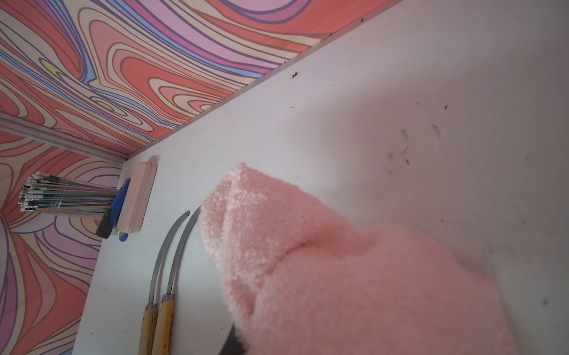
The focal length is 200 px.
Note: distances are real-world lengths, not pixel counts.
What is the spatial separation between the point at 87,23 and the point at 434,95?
1.615 feet

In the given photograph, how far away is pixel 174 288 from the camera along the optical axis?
0.342m

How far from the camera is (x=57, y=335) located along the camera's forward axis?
0.560 m

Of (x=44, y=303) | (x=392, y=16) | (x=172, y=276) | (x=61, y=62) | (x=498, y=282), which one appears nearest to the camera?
(x=498, y=282)

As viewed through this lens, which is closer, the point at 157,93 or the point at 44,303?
the point at 157,93

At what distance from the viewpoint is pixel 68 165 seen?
63.0cm

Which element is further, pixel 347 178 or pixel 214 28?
pixel 214 28

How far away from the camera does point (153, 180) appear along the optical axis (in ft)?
1.653

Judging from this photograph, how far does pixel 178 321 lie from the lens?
0.316 meters

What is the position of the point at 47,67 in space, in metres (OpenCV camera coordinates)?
(-0.453, -0.206, 0.396)

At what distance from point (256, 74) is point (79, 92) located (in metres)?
0.418

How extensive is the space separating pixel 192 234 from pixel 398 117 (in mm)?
347

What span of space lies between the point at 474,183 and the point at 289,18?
29.0cm

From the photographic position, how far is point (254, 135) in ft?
1.066

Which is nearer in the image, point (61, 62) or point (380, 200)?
point (380, 200)

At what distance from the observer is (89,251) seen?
0.640 m

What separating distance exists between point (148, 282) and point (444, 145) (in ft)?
1.670

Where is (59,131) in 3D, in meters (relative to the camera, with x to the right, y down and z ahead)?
(-0.660, -0.130, 0.609)

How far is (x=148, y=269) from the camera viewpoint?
0.411m

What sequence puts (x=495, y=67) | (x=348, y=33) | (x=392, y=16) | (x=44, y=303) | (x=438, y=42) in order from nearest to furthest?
1. (x=495, y=67)
2. (x=438, y=42)
3. (x=392, y=16)
4. (x=348, y=33)
5. (x=44, y=303)

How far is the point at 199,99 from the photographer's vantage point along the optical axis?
449 millimetres

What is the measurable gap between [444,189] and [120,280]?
0.635 metres

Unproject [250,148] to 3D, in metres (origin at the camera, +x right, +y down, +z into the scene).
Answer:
(-0.040, -0.043, 0.323)
